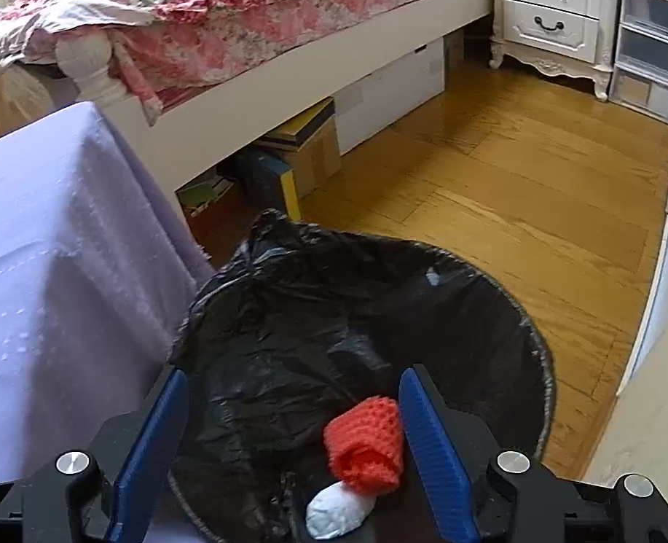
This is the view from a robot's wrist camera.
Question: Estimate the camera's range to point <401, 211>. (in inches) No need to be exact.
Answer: 44 in

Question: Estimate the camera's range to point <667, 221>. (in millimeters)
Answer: 977 mm

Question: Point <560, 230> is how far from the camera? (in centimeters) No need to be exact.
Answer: 102 cm

